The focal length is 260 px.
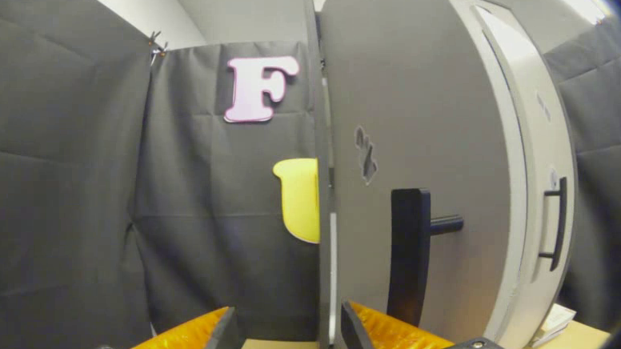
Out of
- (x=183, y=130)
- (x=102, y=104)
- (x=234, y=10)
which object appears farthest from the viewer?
(x=234, y=10)

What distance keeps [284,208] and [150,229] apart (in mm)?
493

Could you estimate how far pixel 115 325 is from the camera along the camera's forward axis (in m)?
0.494

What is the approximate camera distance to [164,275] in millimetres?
737

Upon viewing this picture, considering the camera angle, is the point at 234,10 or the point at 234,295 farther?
the point at 234,10

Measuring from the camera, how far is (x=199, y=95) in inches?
36.56

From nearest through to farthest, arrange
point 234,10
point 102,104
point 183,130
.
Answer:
point 102,104 < point 183,130 < point 234,10

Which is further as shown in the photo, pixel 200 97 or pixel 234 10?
pixel 234 10

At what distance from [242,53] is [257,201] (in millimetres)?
757

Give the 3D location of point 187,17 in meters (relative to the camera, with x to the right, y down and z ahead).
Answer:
(-1.204, -1.851, 1.928)

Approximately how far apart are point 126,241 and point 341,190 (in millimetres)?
778

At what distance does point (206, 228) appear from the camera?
0.807 metres

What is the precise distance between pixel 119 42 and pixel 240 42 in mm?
564

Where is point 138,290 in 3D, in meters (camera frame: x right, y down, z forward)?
(-0.594, 0.465, 0.663)

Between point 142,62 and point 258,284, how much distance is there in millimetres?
1135

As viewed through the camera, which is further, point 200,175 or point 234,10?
point 234,10

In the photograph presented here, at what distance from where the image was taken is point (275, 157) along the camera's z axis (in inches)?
35.51

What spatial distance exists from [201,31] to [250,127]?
2.367 meters

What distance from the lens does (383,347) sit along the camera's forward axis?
89 mm

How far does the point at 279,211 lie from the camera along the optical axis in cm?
84.9

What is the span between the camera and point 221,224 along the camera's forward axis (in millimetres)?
818

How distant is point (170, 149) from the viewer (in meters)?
0.850

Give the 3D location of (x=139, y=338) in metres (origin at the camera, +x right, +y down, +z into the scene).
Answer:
(-0.581, 0.656, 0.565)
